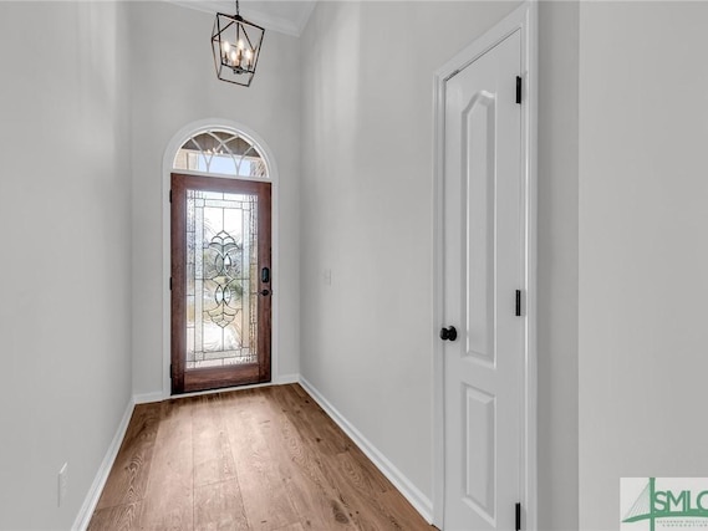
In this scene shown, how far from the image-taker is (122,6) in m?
2.82

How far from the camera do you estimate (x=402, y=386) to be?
2.10 meters

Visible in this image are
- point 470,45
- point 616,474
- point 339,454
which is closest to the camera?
point 616,474

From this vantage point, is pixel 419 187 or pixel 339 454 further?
pixel 339 454

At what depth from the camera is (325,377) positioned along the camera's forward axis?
3.23 m

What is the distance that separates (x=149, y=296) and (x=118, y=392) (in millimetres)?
954

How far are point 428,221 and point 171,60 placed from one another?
10.0 feet

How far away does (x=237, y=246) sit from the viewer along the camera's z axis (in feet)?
12.0

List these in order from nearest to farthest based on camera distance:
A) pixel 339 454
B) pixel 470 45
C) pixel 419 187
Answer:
pixel 470 45, pixel 419 187, pixel 339 454

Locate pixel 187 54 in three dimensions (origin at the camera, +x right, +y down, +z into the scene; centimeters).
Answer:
(-156, -197, 347)

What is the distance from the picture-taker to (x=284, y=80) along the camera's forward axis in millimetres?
3827

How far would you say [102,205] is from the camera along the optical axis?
2.18 metres

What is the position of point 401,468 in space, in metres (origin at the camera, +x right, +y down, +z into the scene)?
(0.26, 1.13, 2.08)

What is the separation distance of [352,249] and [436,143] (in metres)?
1.10

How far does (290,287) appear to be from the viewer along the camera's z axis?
3.87m

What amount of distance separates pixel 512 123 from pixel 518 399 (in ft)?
3.33

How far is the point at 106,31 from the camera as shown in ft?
7.40

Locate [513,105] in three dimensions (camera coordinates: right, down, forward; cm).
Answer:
(58, -59, 137)

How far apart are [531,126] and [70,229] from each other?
74.7 inches

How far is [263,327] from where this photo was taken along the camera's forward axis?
3774mm

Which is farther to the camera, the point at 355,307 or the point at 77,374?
the point at 355,307

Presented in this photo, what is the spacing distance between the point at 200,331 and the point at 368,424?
6.36ft
